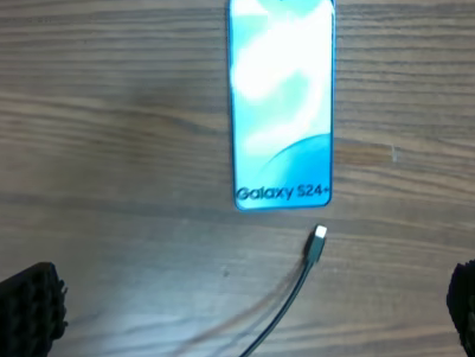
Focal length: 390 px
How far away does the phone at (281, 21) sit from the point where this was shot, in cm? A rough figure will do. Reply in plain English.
I'd estimate 27 cm.
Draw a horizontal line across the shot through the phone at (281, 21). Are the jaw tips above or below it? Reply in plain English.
In the shot, the jaw tips are below the phone at (281, 21).
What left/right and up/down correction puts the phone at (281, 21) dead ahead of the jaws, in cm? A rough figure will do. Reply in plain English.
Move 2 cm right and 3 cm up to align with the phone at (281, 21).
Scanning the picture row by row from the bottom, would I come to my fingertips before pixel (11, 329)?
No.
